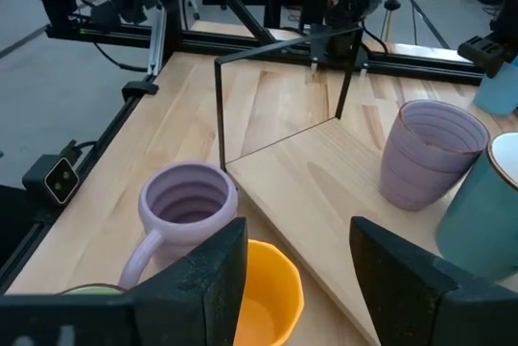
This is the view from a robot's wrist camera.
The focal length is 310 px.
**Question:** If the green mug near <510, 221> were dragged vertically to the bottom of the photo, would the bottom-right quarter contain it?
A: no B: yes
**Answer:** B: yes

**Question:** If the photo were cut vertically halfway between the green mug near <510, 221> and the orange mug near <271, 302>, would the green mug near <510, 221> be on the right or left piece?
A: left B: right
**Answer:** B: right

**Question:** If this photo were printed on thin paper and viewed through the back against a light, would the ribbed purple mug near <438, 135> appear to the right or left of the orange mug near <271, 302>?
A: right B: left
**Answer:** B: left

